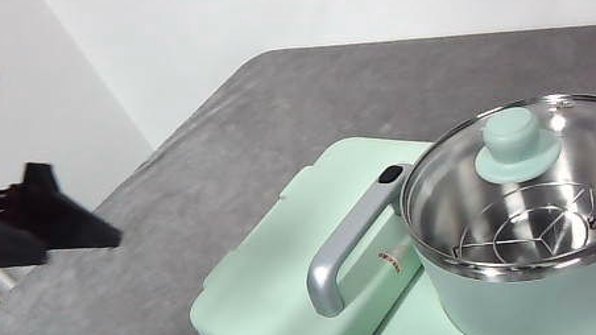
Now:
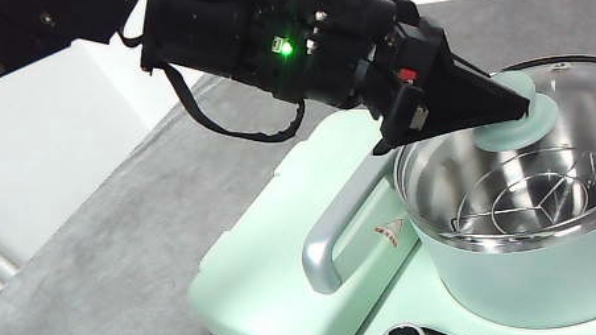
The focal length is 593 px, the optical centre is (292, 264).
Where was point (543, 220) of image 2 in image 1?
[543, 252]
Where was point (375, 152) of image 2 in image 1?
[381, 180]
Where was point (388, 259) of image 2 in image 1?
[391, 284]
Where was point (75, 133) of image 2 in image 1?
[79, 149]
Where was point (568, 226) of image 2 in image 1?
[568, 258]
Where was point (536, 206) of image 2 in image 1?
[536, 238]
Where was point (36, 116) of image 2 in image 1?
[41, 131]
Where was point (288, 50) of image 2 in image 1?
moved
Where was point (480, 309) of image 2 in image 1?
out of view
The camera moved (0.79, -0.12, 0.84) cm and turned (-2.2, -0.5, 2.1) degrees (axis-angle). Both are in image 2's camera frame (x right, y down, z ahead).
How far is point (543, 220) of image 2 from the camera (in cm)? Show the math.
Same point in image 1: (543, 252)
Lens distortion: small
With the camera's turn undone = (543, 252) rotated by (2.2, 0.5, -2.1) degrees = (549, 220)
Shift in x = 549 − 543 = 6 px, too small to triangulate
Depth ≈ 36.2 cm
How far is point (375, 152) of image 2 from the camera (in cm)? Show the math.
Same point in image 1: (381, 180)
Lens distortion: small
With the camera's turn undone = (381, 180) rotated by (2.2, 0.5, -2.1) degrees = (383, 153)
Shift in x = 383 − 375 = 8 px, too small to triangulate
Depth ≈ 45.0 cm
